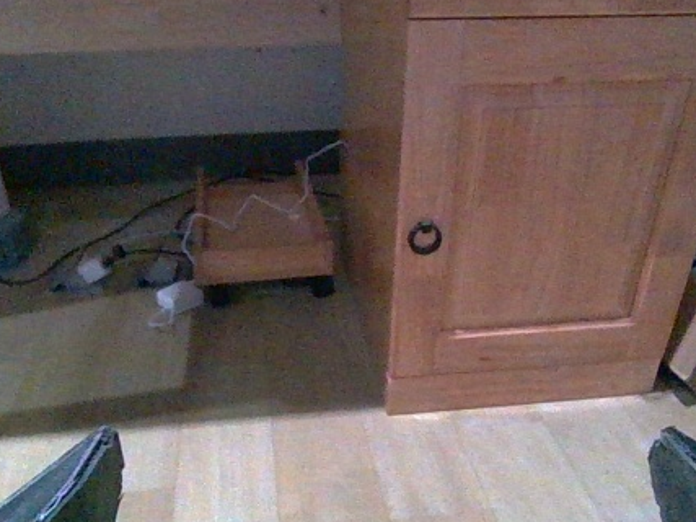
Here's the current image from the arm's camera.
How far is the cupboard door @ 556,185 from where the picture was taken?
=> about 0.813 m
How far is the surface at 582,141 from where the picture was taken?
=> about 0.791 m
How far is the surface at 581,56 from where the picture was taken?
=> about 0.743 m
